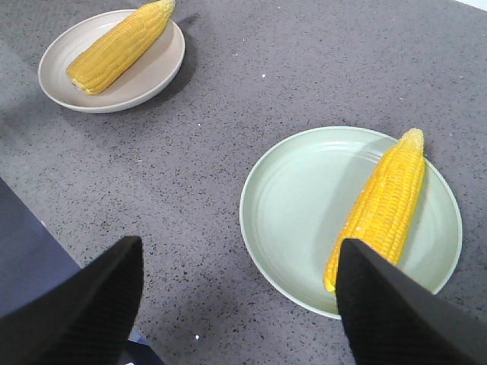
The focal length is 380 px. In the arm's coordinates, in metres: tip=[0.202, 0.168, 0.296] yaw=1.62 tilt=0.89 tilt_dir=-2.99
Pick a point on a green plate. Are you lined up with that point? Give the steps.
Green plate: at (289, 198)
Where the gripper would land if lowered straight down: (269, 339)
Gap right in the picture ≈ 0.023 m
Gap up in the picture ≈ 0.129 m
Picture right, in the arm's axes = (cos(yaw), sin(yaw)) = (cos(1.62), sin(1.62)) = (-0.049, 0.999)
Picture up, in the arm's axes = (-sin(yaw), cos(yaw)) = (-0.999, -0.049)
Move = gap right · picture right + gap up · picture up = 0.023 · (-0.049, 0.999) + 0.129 · (-0.999, -0.049) = (-0.130, 0.017) m
Target = tip + move = (0.202, 0.168) + (-0.130, 0.017) = (0.072, 0.185) m
Distance to move = √((-0.130)² + 0.017²) = 0.131 m
Lined up (within 0.02 m)? 0.131 ≥ 0.02, so no
